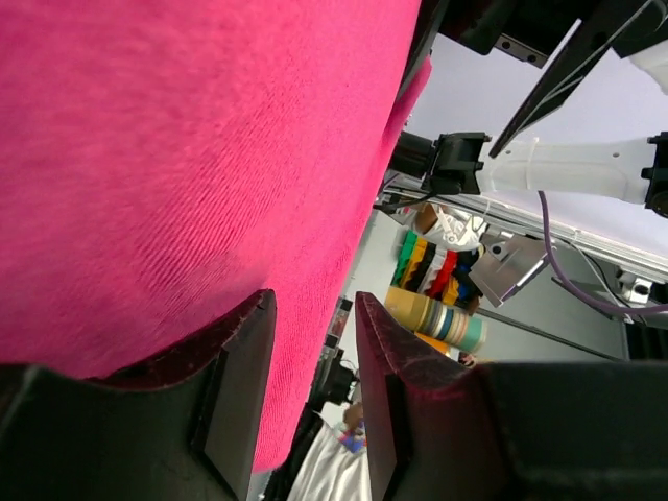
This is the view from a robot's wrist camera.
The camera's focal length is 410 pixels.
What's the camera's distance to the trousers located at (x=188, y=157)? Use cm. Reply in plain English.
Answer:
Seen from the camera, the trousers located at (x=188, y=157) lie at a depth of 10 centimeters.
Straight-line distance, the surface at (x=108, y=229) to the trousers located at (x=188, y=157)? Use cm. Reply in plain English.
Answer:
A string stretched from the surface at (x=108, y=229) to the trousers located at (x=188, y=157) would measure 3 centimeters.
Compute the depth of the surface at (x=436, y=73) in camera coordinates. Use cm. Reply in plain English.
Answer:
The surface at (x=436, y=73) sits 82 centimeters from the camera.
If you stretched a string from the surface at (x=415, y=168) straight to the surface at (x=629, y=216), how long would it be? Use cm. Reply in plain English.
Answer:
The surface at (x=415, y=168) and the surface at (x=629, y=216) sit about 56 centimeters from each other.
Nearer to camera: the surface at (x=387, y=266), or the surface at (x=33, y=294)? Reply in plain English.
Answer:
The nearer to the camera, of the surface at (x=387, y=266) and the surface at (x=33, y=294), is the surface at (x=33, y=294).
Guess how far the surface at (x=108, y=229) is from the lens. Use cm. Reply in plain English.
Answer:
The camera depth at the surface at (x=108, y=229) is 8 centimeters.
